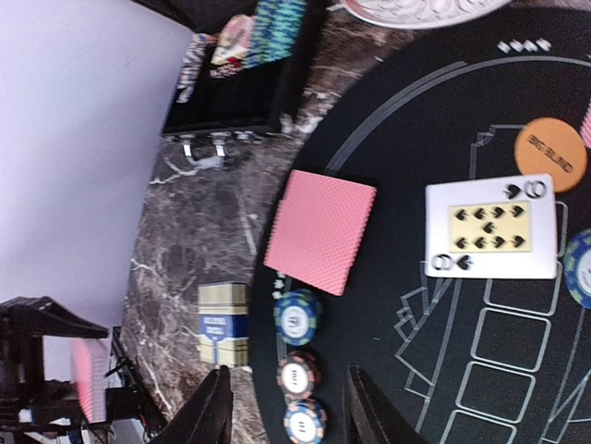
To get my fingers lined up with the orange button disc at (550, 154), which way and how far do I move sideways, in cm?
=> right: 16.3
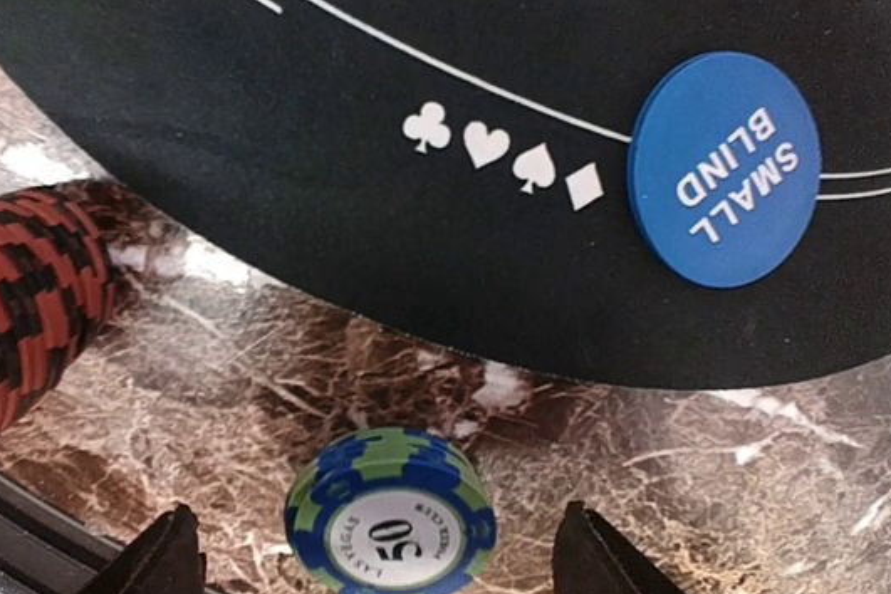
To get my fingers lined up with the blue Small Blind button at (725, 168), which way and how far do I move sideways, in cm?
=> right: 6.9
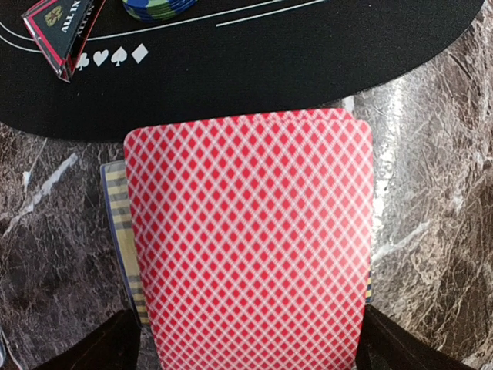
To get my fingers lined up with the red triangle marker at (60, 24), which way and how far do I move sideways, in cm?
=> left: 9.6
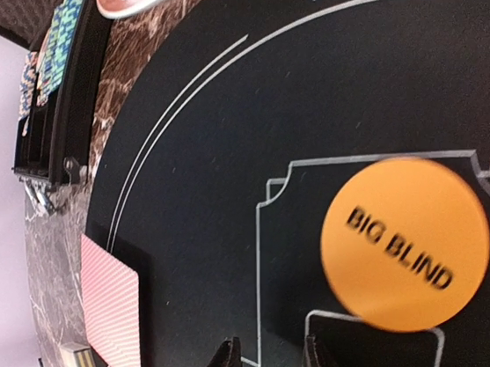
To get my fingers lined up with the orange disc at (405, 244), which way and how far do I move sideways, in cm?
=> right: 3.6
